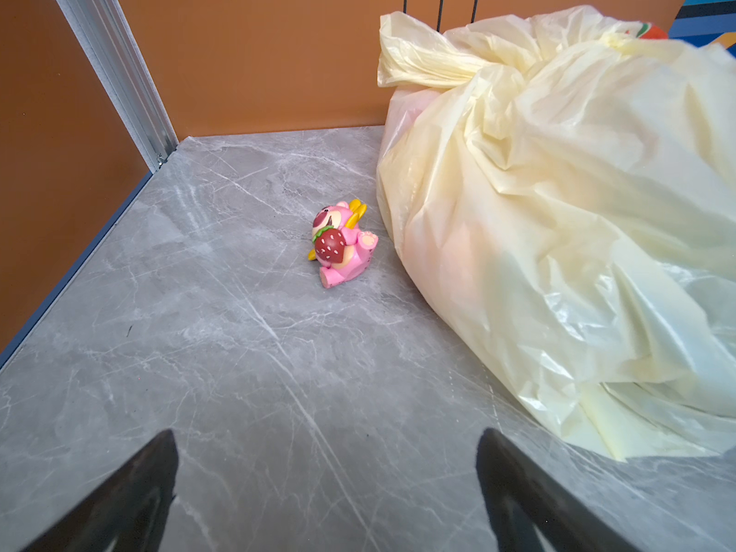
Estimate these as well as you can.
Question: What depth does the camera see the surface at (672, 336) at? [m] Return JSON.
Answer: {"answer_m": 0.121}

Question: Of the two, the surface at (235, 103) and the surface at (656, 505), which is closest to the camera? Return JSON.
Answer: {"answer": "surface at (656, 505)"}

Question: Where along the depth axis is the surface at (48, 468), counting from the camera? [m] Return JSON.
Answer: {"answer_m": 0.149}

Question: Looking at this photo, what's the depth of the surface at (57, 240)? [m] Return JSON.
Answer: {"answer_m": 0.255}

Question: Need depth of the surface at (150, 34) from the camera. [m] Return JSON.
Answer: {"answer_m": 0.335}

